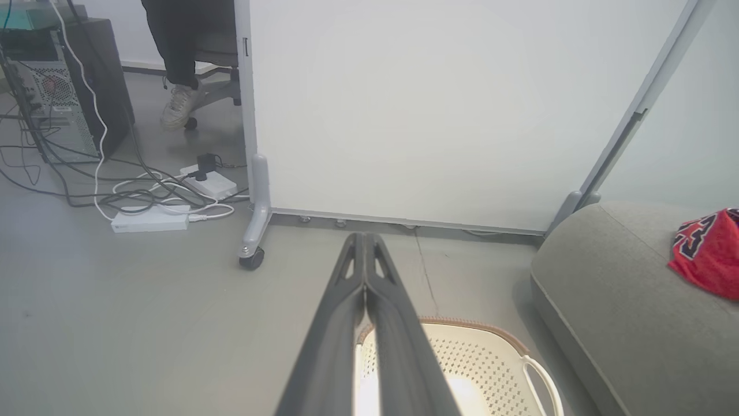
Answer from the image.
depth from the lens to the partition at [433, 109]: 705 mm
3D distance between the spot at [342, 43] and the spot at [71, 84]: 996 mm
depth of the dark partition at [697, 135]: Not found
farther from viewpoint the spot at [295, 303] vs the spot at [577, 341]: The spot at [295, 303]
